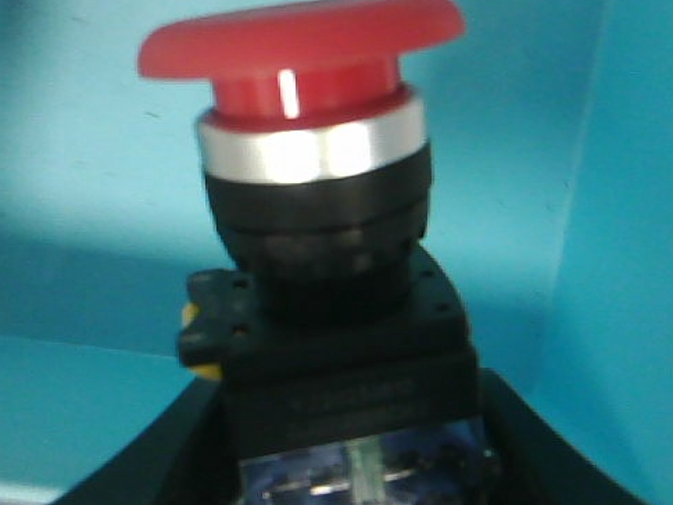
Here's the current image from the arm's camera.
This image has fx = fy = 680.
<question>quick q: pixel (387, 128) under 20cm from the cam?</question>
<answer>Yes</answer>
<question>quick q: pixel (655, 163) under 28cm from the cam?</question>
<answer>Yes</answer>
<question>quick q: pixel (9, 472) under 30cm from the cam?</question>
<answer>Yes</answer>
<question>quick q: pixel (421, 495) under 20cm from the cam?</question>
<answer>Yes</answer>
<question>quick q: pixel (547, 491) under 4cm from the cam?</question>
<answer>No</answer>
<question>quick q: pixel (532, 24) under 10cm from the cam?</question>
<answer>No</answer>
